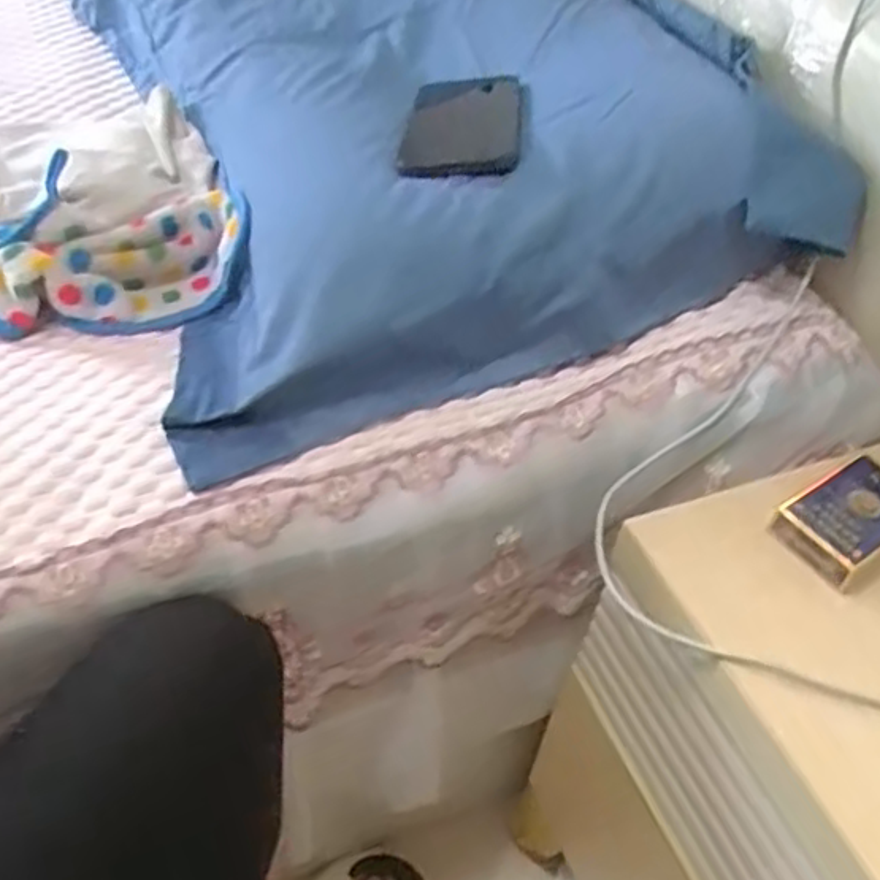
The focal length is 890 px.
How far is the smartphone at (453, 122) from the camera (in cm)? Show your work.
Opposite edges: (402, 131), (524, 131)
Real size across the view ≈ 8.5 cm
Apparent size = 524 - 402 = 122 px
Depth = focal length × real size / apparent size = 890 × 8.5 / 122 = 62.0 cm
